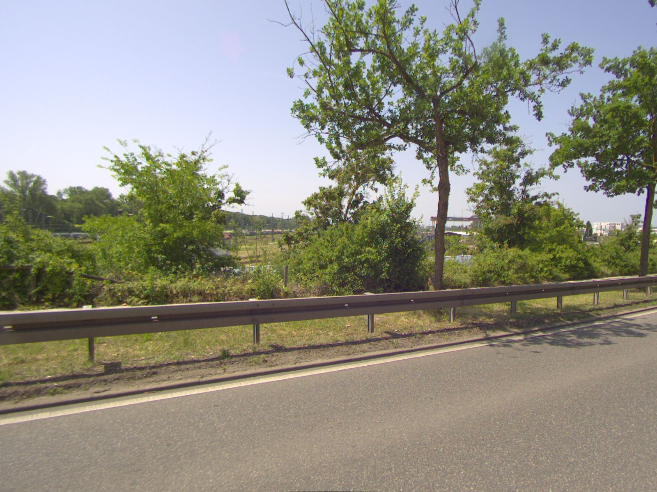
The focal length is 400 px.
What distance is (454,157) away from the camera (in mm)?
10439

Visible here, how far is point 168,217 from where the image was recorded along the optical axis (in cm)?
1033

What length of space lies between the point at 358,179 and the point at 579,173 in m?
9.00

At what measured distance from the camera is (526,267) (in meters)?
16.0

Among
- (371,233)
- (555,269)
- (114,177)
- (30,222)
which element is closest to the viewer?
(30,222)

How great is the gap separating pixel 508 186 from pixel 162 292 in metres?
16.5

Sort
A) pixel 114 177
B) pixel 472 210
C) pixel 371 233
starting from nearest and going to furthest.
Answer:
pixel 114 177
pixel 371 233
pixel 472 210

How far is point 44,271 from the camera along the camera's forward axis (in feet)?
26.0

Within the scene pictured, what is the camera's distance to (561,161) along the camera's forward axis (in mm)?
15750

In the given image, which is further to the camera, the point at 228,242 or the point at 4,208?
the point at 228,242

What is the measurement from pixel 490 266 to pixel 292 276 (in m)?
7.33

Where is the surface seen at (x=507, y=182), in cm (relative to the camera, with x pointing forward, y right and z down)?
(1945, 866, -295)

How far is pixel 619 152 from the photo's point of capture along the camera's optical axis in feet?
46.4

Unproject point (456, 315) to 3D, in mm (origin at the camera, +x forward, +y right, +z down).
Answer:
(8030, 2563, 1340)

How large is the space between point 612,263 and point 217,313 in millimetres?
23829

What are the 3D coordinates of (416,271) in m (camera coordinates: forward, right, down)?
(13.00, 2.83, 0.79)

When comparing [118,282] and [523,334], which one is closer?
[523,334]

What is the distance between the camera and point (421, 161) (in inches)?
412

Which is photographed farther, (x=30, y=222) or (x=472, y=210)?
(x=472, y=210)

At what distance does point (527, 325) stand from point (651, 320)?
142 inches

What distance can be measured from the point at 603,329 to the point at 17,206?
11.9 meters

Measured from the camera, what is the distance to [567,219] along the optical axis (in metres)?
23.0

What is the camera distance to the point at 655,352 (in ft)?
19.8
